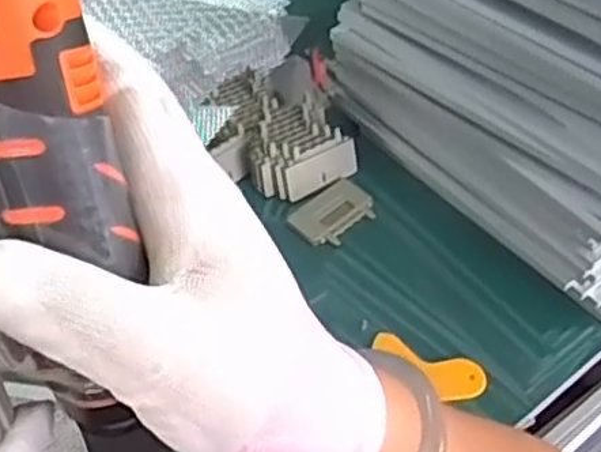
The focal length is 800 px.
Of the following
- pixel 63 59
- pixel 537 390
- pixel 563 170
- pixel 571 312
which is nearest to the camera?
pixel 63 59

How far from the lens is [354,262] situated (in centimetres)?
95.9

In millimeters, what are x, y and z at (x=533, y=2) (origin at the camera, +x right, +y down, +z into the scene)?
(183, -175, 616)

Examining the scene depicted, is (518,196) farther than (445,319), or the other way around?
(445,319)

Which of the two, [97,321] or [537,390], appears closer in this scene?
[97,321]

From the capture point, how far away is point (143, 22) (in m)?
0.850

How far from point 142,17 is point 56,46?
71.3 cm

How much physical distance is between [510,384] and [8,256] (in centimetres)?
72.9

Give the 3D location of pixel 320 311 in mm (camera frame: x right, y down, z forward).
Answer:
(28, 116, 1095)

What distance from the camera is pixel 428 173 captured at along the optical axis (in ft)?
2.625

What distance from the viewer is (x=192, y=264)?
217mm

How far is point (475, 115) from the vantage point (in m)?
0.695

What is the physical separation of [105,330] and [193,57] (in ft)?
2.145

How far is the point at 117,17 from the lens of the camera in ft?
2.805

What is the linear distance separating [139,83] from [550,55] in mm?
484

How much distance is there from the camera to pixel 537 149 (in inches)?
26.08

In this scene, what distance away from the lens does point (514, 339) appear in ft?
2.638

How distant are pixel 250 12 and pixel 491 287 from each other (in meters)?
0.387

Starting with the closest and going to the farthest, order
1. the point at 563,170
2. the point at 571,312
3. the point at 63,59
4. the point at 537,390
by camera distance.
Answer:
1. the point at 63,59
2. the point at 563,170
3. the point at 571,312
4. the point at 537,390

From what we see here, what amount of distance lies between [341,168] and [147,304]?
25.14 inches

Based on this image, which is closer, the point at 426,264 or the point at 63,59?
the point at 63,59

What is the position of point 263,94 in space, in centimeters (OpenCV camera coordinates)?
(-3.8, -13.7, 83.1)

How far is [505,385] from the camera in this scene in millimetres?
851
